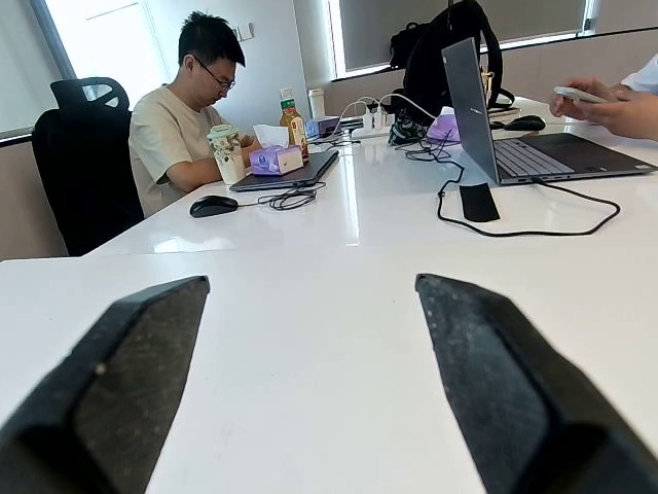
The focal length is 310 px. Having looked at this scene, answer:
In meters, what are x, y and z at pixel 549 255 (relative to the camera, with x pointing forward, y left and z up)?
(0.353, -0.257, 0.010)

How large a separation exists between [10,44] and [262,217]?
1.590 meters

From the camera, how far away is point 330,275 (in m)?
0.392

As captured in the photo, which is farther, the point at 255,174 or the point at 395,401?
the point at 255,174

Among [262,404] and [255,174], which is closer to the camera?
[262,404]

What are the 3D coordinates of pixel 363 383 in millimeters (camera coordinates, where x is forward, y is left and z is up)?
(245, -32, -93)

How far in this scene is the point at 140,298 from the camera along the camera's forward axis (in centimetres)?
7.4

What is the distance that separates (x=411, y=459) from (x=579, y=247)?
32.4 cm

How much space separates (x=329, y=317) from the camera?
319 mm

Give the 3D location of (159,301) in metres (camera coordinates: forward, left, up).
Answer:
(0.075, 0.039, -0.009)

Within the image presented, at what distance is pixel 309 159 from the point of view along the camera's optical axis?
36.83 inches

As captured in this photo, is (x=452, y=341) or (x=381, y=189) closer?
(x=452, y=341)

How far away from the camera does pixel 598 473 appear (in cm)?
4.5

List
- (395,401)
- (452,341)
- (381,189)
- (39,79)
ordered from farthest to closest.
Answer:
1. (39,79)
2. (381,189)
3. (395,401)
4. (452,341)

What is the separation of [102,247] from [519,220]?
73.0 cm

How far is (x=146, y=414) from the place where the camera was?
6.8 cm

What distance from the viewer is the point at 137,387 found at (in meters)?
0.066

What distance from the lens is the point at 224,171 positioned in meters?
0.867

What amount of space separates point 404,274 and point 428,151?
615 mm

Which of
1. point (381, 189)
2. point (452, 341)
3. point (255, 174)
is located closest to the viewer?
point (452, 341)

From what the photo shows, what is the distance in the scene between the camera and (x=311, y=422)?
22.3cm

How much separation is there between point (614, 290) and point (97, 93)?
162.1 centimetres

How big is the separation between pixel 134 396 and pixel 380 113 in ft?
4.097
